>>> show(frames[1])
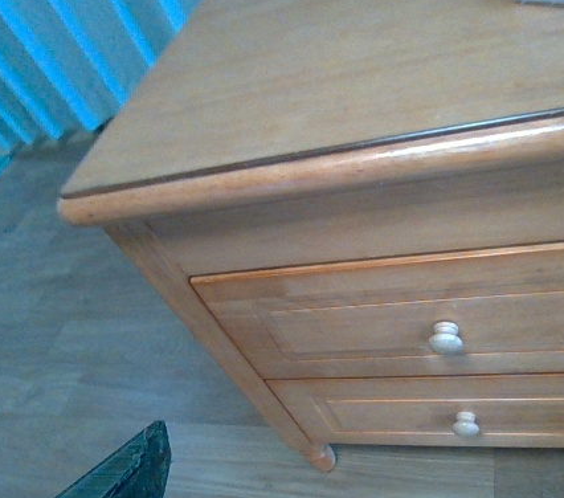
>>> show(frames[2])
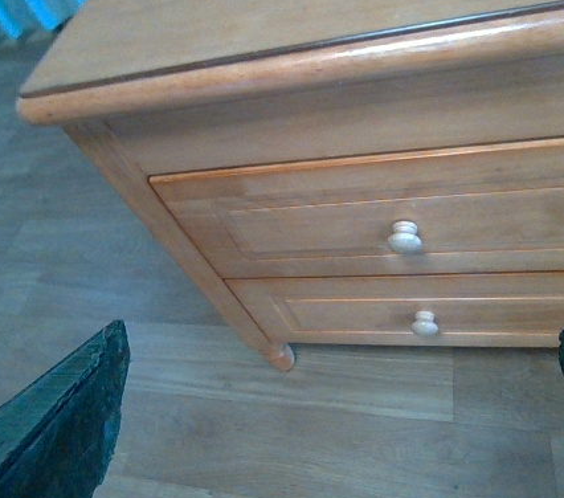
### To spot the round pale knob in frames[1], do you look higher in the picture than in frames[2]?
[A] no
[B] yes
[A] no

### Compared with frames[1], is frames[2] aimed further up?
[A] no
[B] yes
[A] no

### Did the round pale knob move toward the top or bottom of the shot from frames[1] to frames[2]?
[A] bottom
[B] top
[B] top

